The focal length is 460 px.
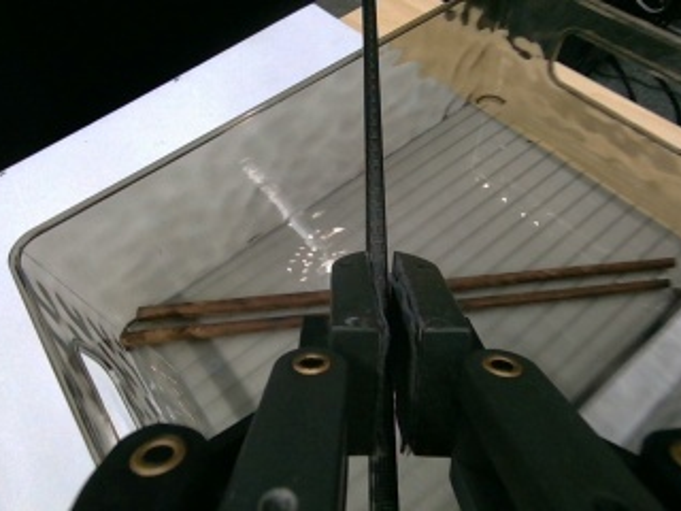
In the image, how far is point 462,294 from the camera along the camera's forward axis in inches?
8.57

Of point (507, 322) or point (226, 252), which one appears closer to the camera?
point (507, 322)

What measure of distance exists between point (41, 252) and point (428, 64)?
19.5 cm

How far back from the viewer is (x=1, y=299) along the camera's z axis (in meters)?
0.235

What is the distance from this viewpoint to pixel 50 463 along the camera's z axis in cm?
19.1

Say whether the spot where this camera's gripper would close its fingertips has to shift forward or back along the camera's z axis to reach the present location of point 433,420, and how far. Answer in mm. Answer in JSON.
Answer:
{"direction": "back", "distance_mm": 38}

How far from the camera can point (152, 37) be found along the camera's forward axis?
0.326 m

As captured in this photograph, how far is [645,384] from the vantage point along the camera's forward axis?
19.0cm

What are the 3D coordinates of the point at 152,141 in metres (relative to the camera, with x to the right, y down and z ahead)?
(-0.119, -0.072, 0.289)

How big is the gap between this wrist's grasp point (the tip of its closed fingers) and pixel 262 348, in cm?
11.2

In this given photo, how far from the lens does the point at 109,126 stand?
300 millimetres

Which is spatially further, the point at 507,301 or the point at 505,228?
the point at 505,228

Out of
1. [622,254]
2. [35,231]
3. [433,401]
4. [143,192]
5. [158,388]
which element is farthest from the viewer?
[622,254]

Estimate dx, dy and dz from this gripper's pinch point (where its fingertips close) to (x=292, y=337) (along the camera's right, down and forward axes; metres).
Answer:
(-0.029, 0.029, 0.098)

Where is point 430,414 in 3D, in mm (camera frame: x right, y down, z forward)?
(14, 25, 74)

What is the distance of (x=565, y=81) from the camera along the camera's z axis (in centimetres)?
24.5

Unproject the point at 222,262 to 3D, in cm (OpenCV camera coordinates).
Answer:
(-6.0, 0.4, 23.5)

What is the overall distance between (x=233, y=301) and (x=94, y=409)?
3.47 inches

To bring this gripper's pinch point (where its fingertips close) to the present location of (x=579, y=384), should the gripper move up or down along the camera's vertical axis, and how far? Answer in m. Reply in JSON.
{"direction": "down", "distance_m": 0.045}

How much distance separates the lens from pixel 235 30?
354mm

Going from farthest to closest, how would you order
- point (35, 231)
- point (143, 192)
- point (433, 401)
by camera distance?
point (143, 192) → point (35, 231) → point (433, 401)

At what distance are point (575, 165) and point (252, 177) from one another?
174 millimetres

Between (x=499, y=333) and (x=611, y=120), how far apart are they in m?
0.126

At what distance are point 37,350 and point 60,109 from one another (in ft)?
0.567

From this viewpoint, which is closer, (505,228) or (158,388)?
(158,388)

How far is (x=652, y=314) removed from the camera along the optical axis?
0.205 meters

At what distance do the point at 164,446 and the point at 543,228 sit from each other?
219mm
